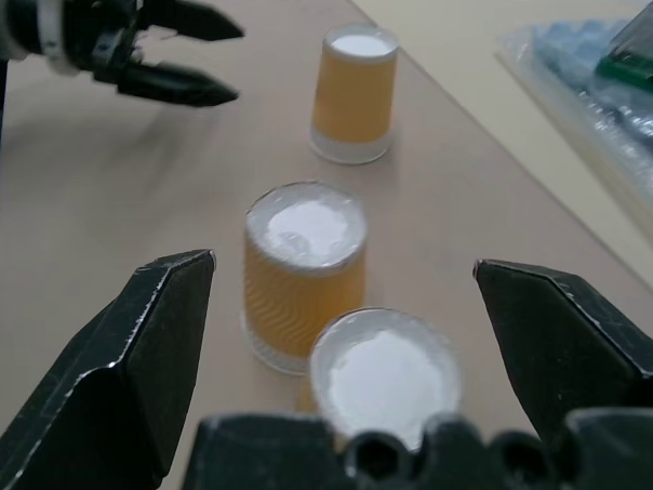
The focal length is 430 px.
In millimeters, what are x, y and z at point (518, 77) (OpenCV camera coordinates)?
(211, -184, 469)

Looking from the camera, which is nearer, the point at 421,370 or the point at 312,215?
the point at 421,370

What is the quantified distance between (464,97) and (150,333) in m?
0.449

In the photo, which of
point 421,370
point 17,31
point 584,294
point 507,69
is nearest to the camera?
point 584,294

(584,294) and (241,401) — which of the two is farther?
(241,401)

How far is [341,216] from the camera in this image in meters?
0.194

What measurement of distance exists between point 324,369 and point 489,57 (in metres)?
0.496

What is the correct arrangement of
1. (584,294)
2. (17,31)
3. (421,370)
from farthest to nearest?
(17,31) > (421,370) > (584,294)

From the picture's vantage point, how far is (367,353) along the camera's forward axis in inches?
5.93

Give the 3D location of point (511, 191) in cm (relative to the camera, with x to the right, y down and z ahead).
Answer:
(15.3, -4.4, 35.3)

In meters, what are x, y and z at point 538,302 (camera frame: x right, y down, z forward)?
(0.039, 0.011, 0.079)

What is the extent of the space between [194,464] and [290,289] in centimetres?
13.4

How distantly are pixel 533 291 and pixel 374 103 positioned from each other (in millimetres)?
263

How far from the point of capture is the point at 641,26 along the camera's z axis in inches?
16.86

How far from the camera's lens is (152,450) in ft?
0.212

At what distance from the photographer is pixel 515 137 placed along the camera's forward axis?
404 mm

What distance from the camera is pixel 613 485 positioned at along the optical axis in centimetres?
4.7

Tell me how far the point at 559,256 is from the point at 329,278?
0.689 feet

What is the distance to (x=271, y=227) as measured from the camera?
0.615ft

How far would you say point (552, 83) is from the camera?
43.0 cm

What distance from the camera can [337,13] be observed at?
0.573 meters

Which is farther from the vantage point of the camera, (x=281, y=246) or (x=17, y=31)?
(x=17, y=31)
